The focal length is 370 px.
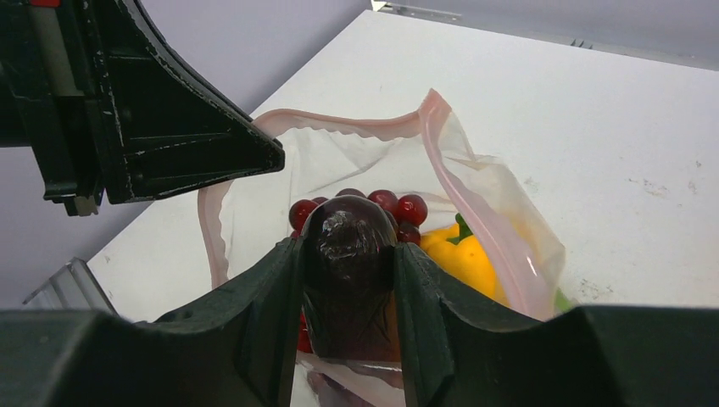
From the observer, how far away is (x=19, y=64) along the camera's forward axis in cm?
11.9

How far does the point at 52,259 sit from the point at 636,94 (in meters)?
0.852

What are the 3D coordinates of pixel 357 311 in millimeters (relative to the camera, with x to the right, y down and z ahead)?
(0, 42, 142)

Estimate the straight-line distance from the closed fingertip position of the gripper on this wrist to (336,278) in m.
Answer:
0.016

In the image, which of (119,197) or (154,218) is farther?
(154,218)

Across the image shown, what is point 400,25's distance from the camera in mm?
704

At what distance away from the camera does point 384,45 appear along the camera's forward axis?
67.8 centimetres

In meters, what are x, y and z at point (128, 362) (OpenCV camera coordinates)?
(-0.026, 0.018, 0.042)

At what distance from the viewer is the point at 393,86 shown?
60.4cm

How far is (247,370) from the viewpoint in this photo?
0.075 metres

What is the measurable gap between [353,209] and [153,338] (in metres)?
0.106

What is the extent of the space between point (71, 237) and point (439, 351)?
0.658m

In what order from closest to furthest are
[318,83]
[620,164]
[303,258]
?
[303,258] < [620,164] < [318,83]

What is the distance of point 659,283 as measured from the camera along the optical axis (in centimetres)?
33.6

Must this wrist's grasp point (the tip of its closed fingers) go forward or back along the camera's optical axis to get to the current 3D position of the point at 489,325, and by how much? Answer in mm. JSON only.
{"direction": "back", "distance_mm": 84}

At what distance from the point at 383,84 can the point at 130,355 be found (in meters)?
0.615

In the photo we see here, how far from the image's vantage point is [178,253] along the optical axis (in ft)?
1.716

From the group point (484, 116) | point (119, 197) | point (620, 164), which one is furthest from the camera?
point (484, 116)

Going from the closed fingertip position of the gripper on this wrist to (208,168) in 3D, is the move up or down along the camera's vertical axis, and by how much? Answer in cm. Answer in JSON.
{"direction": "up", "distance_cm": 3.6}

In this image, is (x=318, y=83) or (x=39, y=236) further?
(x=318, y=83)

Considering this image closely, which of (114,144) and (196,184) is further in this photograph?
(196,184)

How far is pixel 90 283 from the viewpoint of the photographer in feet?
1.748

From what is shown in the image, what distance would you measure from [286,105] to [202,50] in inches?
6.18

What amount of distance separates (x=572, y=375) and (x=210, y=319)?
0.197 feet

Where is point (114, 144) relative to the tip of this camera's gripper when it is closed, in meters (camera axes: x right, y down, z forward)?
(-0.097, -0.042, 0.000)

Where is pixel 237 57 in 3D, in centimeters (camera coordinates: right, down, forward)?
(-20.5, -25.1, 63.0)

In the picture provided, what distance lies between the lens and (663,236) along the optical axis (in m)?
0.359
